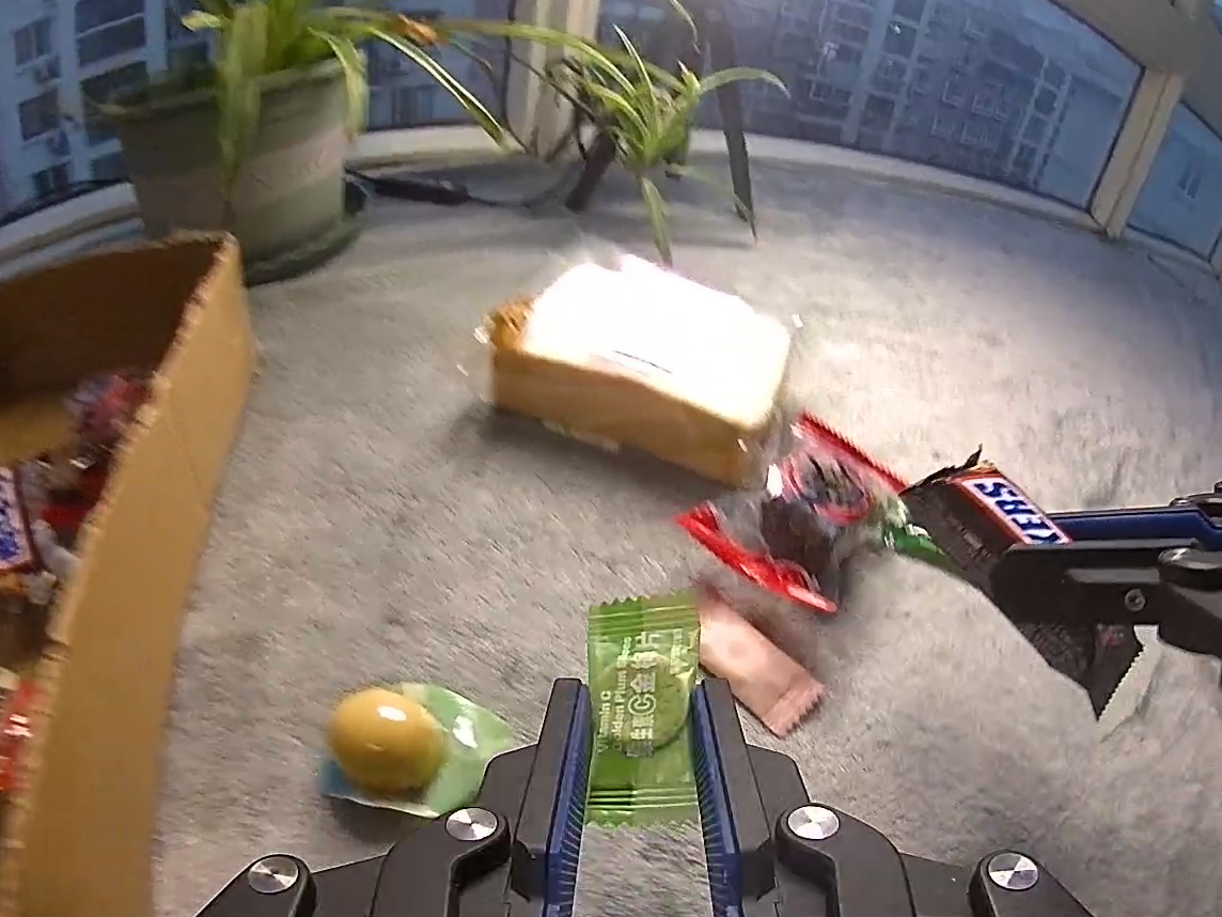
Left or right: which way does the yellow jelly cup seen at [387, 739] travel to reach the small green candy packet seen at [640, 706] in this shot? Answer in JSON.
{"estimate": "right"}
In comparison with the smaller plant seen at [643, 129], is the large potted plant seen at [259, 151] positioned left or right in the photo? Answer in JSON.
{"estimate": "left"}
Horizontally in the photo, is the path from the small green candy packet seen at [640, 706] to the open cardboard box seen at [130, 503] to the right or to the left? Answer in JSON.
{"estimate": "left"}
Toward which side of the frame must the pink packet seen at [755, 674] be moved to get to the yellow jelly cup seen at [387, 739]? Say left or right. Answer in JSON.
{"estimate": "left"}
